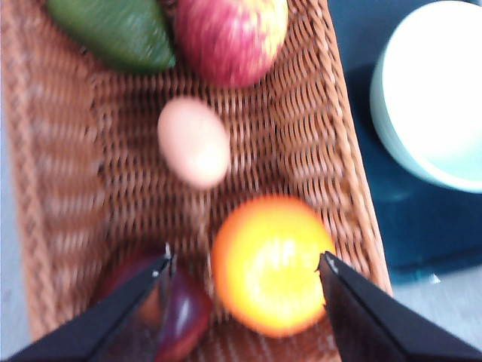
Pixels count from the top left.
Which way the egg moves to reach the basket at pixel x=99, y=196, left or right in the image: left.
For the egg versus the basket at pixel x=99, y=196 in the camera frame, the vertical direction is up.
